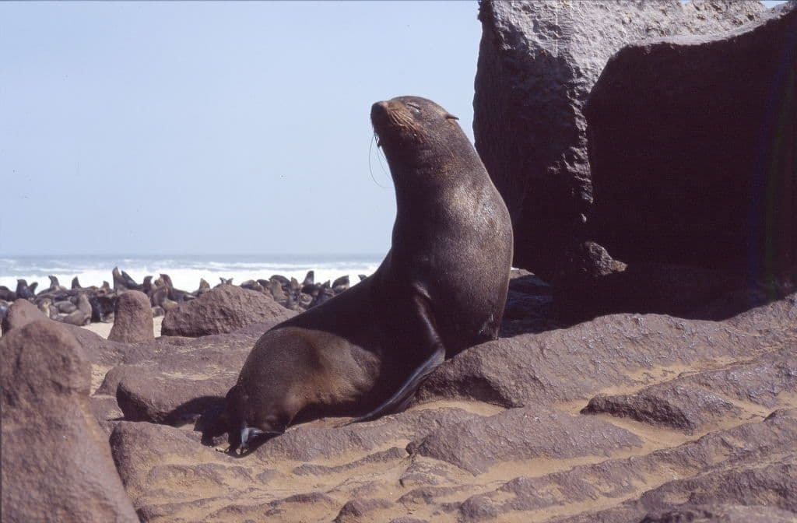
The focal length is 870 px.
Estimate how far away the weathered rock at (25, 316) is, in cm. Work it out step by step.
Endpoints: (1, 334), (45, 315)
Physical size ≈ 36.3 cm
Apparent size = √((45 − 1)² + (334 − 315)²) = 48 px
Distance from the camera = focal length × physical size ÷ apparent size = 870 × 36.3 ÷ 48 = 657.9 cm
